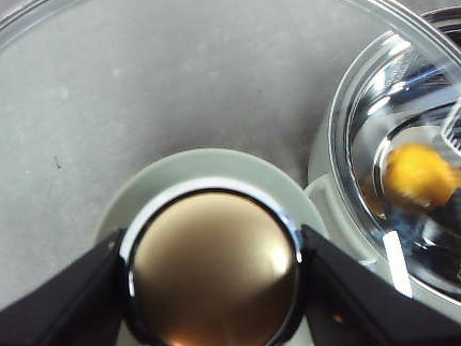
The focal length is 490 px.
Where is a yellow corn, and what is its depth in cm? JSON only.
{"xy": [421, 177], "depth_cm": 40.6}
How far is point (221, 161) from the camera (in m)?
0.119
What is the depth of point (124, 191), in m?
0.125
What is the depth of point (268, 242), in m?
0.106
